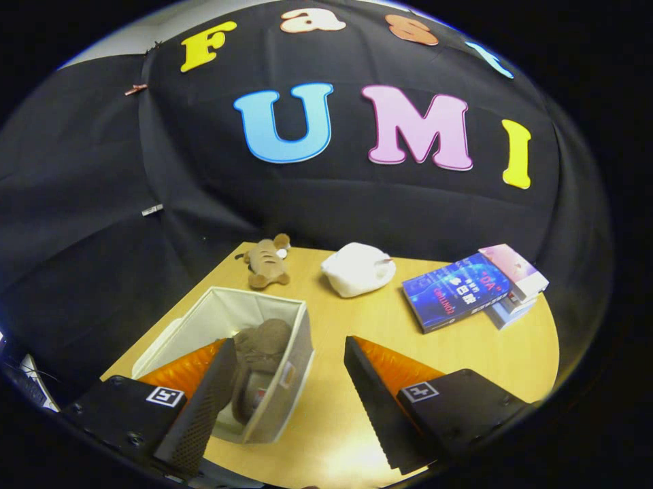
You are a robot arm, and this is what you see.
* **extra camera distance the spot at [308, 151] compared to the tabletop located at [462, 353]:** 29.9 cm.
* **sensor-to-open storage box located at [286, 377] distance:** 23.6 cm.
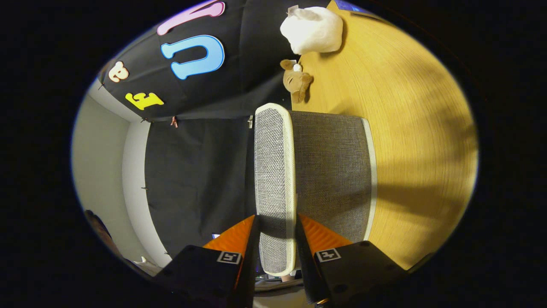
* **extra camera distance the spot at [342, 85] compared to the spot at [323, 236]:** 15.7 cm.
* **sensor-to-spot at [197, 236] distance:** 90.8 cm.
